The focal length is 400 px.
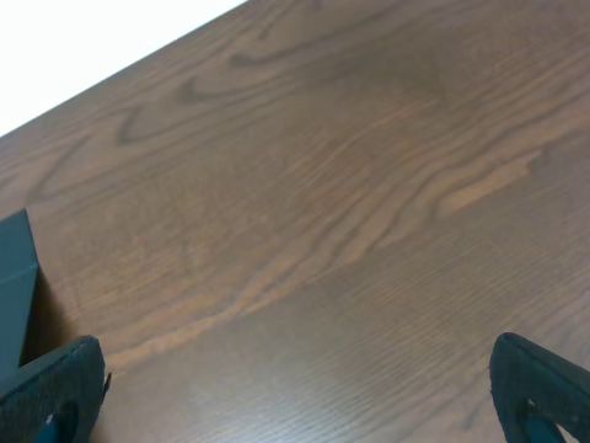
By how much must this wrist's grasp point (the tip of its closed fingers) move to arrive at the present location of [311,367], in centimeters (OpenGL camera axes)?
(1.7, -10.8, -29.4)

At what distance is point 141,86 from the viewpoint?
1.629 ft

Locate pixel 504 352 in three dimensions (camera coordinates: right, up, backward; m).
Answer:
(0.045, -0.028, -0.086)

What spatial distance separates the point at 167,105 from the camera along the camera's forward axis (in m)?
0.483

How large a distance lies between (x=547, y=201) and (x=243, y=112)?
1.086ft

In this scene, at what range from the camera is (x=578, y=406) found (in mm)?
65

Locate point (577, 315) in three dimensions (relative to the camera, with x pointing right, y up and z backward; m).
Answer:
(0.254, -0.085, -0.359)

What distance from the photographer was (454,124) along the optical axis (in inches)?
16.39

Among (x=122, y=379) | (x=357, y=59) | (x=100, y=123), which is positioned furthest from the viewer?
(x=100, y=123)

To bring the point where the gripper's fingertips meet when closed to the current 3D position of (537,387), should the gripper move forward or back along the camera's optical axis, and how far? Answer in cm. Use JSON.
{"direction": "back", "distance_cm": 2.1}

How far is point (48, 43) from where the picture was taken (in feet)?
1.481

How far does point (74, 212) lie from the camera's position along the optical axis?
1.554ft

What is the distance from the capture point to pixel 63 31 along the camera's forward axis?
446 mm

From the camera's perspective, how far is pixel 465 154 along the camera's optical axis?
0.408 m

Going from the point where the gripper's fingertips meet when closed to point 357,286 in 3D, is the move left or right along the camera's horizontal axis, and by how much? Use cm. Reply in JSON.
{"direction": "right", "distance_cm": 6.3}

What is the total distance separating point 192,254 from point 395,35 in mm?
335

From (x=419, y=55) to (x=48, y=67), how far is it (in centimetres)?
43.9

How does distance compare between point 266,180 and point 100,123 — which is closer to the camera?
point 266,180

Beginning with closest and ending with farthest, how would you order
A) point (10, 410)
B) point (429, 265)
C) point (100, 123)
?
point (10, 410)
point (429, 265)
point (100, 123)

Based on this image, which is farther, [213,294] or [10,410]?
[213,294]

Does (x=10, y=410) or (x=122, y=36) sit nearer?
(x=10, y=410)

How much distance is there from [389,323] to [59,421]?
336 mm

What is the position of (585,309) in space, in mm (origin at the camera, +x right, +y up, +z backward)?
(262, -79, -359)

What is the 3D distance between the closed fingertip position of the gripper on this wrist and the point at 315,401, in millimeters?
319

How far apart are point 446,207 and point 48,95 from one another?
506 millimetres

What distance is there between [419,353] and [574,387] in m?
0.329

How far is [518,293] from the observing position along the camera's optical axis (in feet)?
1.218
